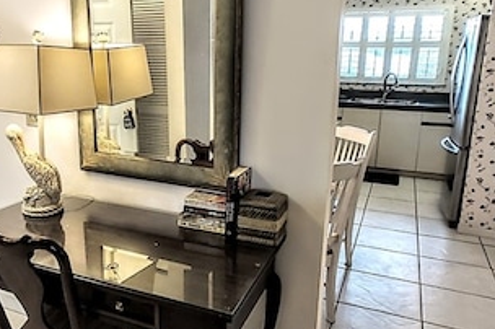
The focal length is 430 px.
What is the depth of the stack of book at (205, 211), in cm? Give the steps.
Endpoints: (179, 213), (226, 213)
Real span ≈ 17.8 cm
Span in the image = 226 − 179 = 47 px
Depth = focal length × real span / span in the image = 430 × 17.8 / 47 = 162.9 cm
